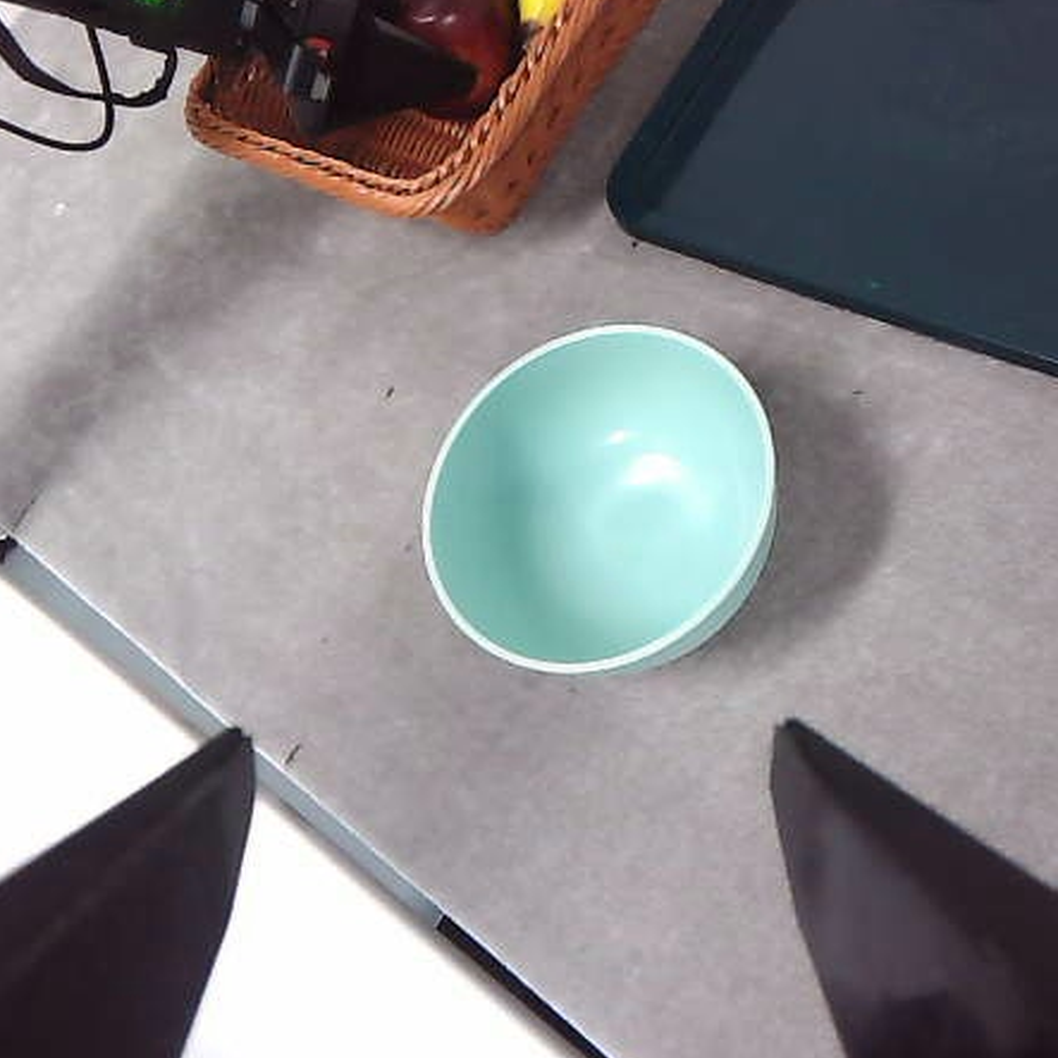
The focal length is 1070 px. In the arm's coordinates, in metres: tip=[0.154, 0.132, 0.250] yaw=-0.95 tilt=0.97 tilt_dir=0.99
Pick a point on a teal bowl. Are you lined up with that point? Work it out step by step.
Teal bowl: pixel (603, 502)
Where the gripper would land if lowered vertically: (883, 964)
Offset right in the image ≈ -0.072 m
Offset up in the image ≈ 0.154 m
Image right, in the arm's axes = (cos(yaw), sin(yaw)) = (cos(-0.95), sin(-0.95)) = (0.582, -0.813)
Image up, in the arm's axes = (-sin(yaw), cos(yaw)) = (0.813, 0.582)
Move = offset right · image right + offset up · image up = -0.072 · (0.582, -0.813) + 0.154 · (0.813, 0.582) = (0.083, 0.148) m
Target = tip + move = (0.154, 0.132) + (0.083, 0.148) = (0.237, 0.280) m
Length of the move = √(0.083² + 0.148²) = 0.170 m
Lined up (within 0.02 m)? 0.170 ≥ 0.02, so no
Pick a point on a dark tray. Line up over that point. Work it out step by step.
Dark tray: pixel (968, 132)
Where the gripper would land if lowered vertically: (883, 964)
Offset right in the image ≈ 0.074 m
Offset up in the image ≈ 0.274 m
Image right, in the arm's axes = (cos(yaw), sin(yaw)) = (cos(-0.95), sin(-0.95)) = (0.582, -0.813)
Image up, in the arm's axes = (-sin(yaw), cos(yaw)) = (0.813, 0.582)
Move = offset right · image right + offset up · image up = 0.074 · (0.582, -0.813) + 0.274 · (0.813, 0.582) = (0.266, 0.099) m
Target = tip + move = (0.154, 0.132) + (0.266, 0.099) = (0.420, 0.231) m
Length of the move = √(0.266² + 0.099²) = 0.284 m
Lined up already (within 0.02 m)? 0.284 ≥ 0.02, so no
